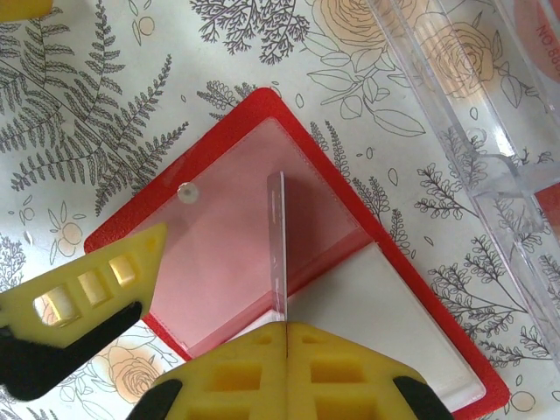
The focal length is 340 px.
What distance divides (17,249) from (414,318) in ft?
0.62

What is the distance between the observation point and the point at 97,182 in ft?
0.51

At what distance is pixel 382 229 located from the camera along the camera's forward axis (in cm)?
13.7

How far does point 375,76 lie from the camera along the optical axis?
0.429 ft

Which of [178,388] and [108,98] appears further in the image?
[108,98]

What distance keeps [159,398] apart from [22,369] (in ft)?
0.14

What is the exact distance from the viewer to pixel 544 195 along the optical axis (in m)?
0.13

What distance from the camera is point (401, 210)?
0.447 feet

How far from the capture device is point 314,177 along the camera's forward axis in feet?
0.45

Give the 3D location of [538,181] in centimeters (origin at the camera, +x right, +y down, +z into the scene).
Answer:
(9.6, -1.1, 12.7)

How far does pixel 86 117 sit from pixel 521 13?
178mm

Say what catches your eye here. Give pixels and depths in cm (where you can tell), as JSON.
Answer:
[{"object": "clear plastic tray", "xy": [472, 131]}, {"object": "card holder", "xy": [219, 236], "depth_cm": 14.9}]

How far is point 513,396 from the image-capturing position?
139 mm

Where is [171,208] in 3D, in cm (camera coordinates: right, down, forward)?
(-4.8, 0.0, 14.7)

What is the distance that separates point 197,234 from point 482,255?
0.12 m

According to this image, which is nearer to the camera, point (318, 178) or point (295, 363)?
point (295, 363)

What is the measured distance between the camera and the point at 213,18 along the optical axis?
0.450 ft

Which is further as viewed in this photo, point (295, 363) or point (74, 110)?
point (74, 110)
